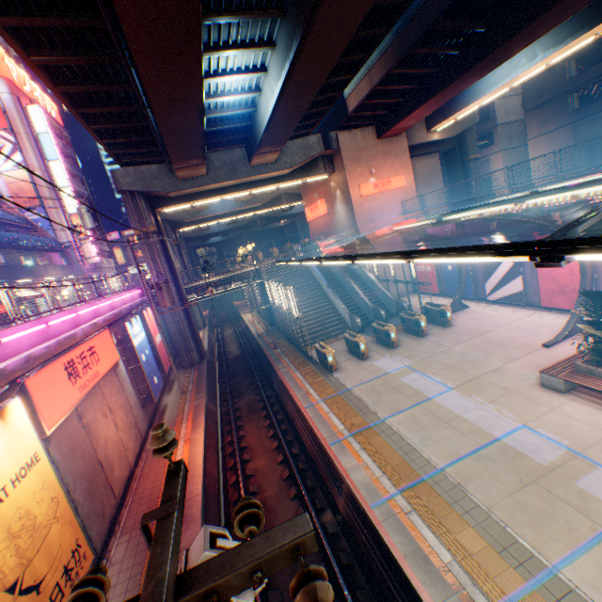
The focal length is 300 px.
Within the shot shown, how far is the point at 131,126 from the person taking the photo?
618 inches

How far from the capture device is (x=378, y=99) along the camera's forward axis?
835 inches

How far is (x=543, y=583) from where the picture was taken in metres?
5.70

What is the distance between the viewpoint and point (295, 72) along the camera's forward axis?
12.3 meters

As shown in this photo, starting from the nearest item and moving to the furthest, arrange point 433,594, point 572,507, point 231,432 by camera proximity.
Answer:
1. point 433,594
2. point 572,507
3. point 231,432

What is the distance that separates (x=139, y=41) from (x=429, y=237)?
17184 mm

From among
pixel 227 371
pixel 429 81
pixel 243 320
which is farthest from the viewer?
pixel 243 320

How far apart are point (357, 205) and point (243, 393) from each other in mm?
17829

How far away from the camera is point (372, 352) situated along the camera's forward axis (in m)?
17.8

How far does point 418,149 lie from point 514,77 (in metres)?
9.85

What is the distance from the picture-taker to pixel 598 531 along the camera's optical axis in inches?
246

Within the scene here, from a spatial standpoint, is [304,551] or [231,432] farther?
[231,432]

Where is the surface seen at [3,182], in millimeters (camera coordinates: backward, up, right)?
(-37031, 14523, -36626)

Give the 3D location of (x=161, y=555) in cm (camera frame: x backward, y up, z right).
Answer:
(-119, -101, -55)

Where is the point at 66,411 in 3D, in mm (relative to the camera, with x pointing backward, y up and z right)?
(-8828, -3242, -6883)

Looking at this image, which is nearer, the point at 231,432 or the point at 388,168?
the point at 231,432

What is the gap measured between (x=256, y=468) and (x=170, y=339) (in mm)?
18247

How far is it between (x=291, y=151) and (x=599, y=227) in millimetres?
23858

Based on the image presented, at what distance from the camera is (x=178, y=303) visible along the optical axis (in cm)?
2359

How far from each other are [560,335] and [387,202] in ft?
55.9

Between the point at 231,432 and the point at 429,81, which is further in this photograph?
the point at 429,81

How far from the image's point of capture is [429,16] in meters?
14.0

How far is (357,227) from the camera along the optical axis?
26125 mm
